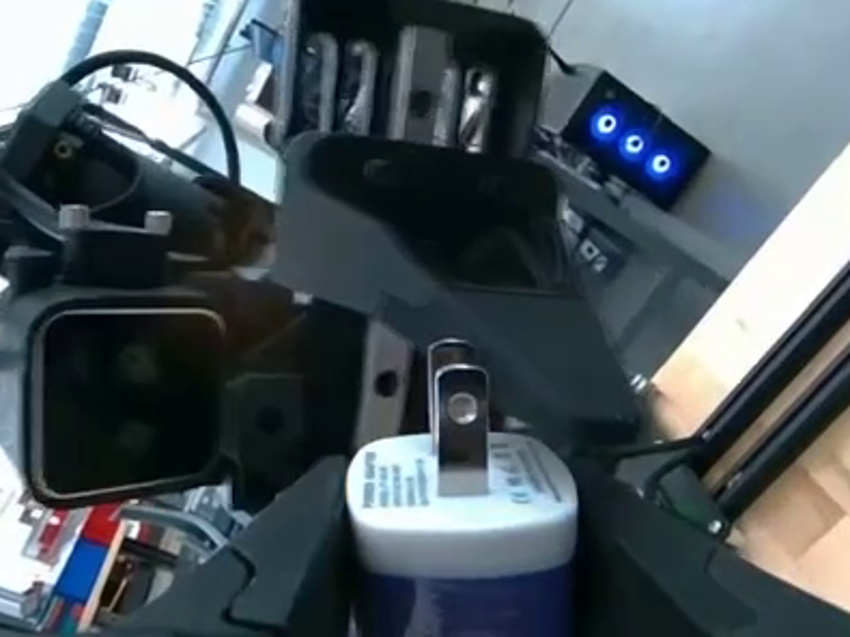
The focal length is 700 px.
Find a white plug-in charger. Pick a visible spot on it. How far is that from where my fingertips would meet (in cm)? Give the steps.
Where the fingertips would meet: at (461, 489), depth: about 10.9 cm
White plug-in charger: at (465, 491), depth: about 8.5 cm
Ahead = object depth - fingertip depth = 8.5 - 10.9 = -2.4 cm
Right of the fingertips: about -0.2 cm
Down from the fingertips: about -0.4 cm
Total distance = sqrt(ahead^2 + right^2 + down^2) = sqrt((-2.4)^2 + (-0.2)^2 + (-0.4)^2) = 2.4 cm
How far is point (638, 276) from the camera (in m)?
1.850
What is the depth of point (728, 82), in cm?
239.3
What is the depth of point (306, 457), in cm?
17.4
